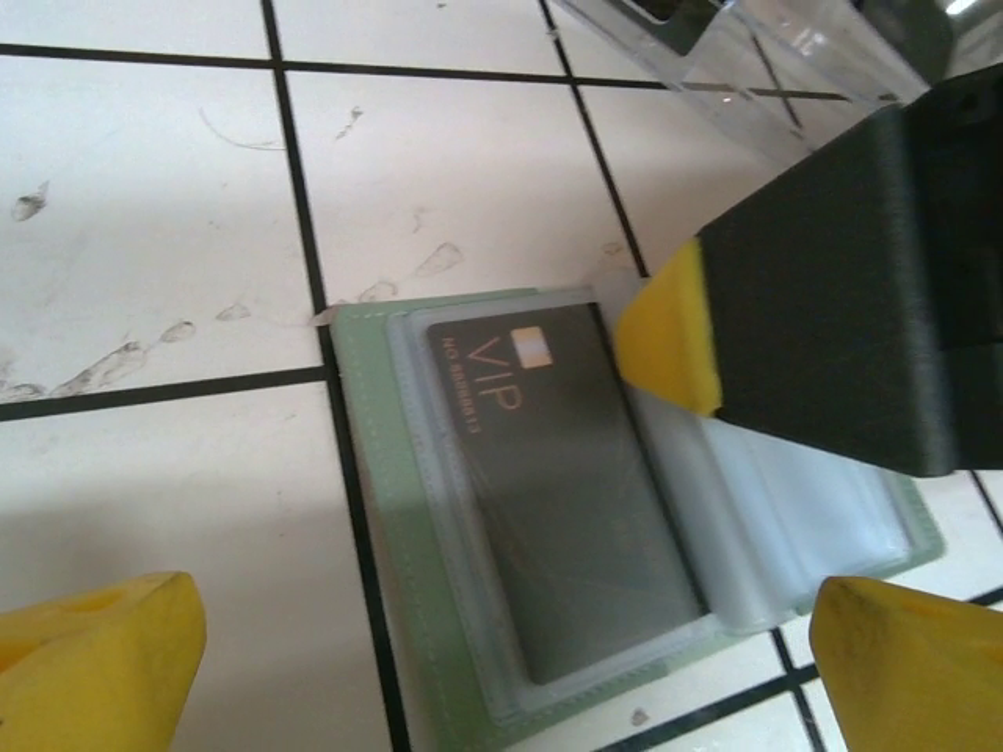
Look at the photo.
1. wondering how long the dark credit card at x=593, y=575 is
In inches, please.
3.4
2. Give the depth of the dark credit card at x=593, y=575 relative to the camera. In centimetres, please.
14.8
